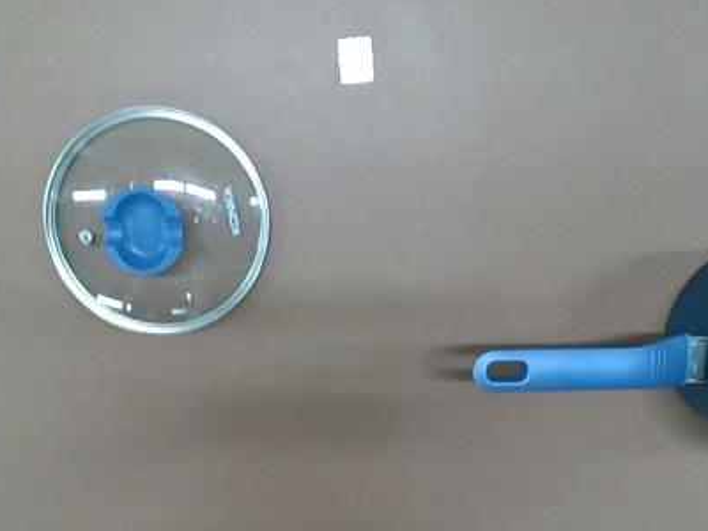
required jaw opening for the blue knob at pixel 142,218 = 2.1 inches
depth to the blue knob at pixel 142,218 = 18.8 inches
